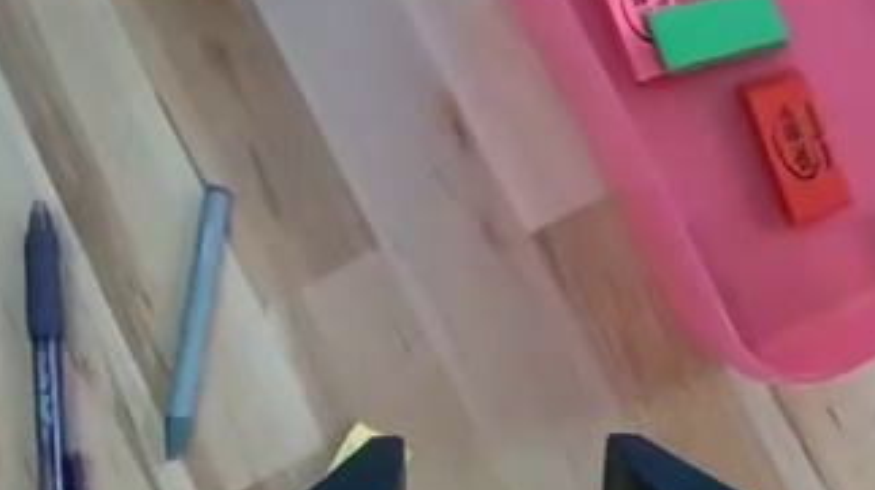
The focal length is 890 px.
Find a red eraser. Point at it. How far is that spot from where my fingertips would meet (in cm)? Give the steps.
Where the fingertips would meet: at (516, 473), depth: about 10.9 cm
Red eraser: at (814, 196), depth: about 27.8 cm
Ahead = object depth - fingertip depth = 27.8 - 10.9 = 16.9 cm
Right of the fingertips: about 11.1 cm
Down from the fingertips: about -5.9 cm
Total distance = sqrt(ahead^2 + right^2 + down^2) = sqrt(16.9^2 + 11.1^2 + (-5.9)^2) = 21.1 cm
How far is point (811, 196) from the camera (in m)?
0.278
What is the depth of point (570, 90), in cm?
29.4
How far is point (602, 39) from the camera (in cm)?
29.4
